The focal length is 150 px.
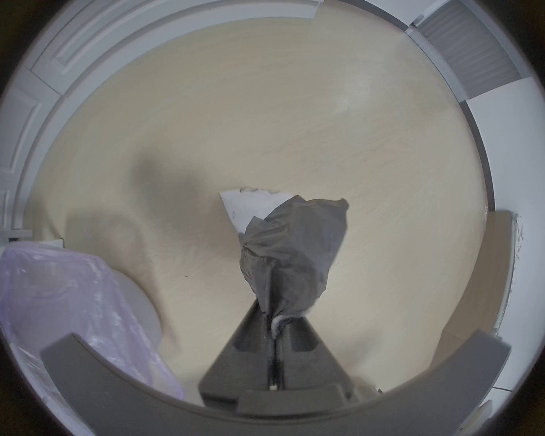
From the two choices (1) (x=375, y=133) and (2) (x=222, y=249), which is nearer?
(2) (x=222, y=249)

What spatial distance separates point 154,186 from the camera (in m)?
0.188

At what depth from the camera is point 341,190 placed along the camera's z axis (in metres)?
0.235

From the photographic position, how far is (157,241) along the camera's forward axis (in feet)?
0.626

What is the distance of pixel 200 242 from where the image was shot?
0.661 ft

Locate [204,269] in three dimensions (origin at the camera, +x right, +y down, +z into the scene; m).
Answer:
(-0.102, 0.077, 0.202)

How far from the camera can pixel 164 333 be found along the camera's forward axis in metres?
0.190

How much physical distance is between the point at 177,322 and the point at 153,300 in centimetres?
5.6

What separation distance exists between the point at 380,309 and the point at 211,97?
21.90 inches

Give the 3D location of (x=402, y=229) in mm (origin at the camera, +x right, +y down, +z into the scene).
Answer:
(292, 26, 264)

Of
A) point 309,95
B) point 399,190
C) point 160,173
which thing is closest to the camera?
point 160,173

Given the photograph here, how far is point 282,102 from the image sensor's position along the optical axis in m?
0.218

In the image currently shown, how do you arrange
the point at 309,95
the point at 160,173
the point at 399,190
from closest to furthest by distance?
1. the point at 160,173
2. the point at 309,95
3. the point at 399,190

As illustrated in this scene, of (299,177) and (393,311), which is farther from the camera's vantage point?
(393,311)

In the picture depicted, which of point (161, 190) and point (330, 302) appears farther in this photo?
point (330, 302)

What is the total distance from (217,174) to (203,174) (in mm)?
23

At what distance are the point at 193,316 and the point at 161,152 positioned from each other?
274 mm

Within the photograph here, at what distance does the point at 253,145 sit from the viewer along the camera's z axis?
211 mm

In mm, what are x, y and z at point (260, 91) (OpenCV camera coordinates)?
(-22, -225, 211)

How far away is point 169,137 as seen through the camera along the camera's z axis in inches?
7.47

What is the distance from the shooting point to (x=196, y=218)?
0.656 ft

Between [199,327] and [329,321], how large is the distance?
23.9cm

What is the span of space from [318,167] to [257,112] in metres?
0.137
